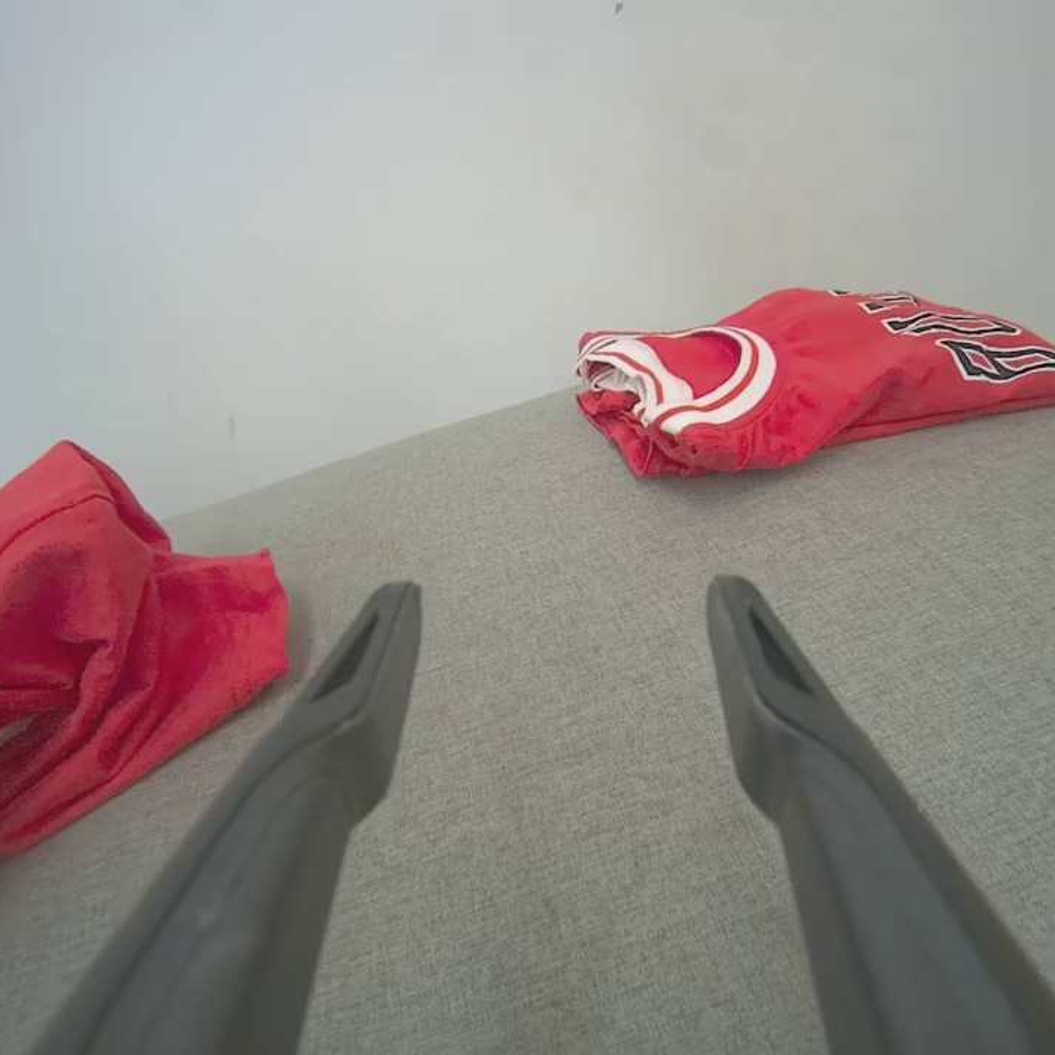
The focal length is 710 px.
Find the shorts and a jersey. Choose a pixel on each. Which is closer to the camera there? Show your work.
Shorts: at (18, 646), depth ≈ 21.2 cm
Jersey: at (825, 367), depth ≈ 30.7 cm
Compare the depths: 21.2 < 30.7
Closer to the camera: shorts
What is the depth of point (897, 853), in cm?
6.6
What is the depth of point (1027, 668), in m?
0.20
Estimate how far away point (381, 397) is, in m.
0.58
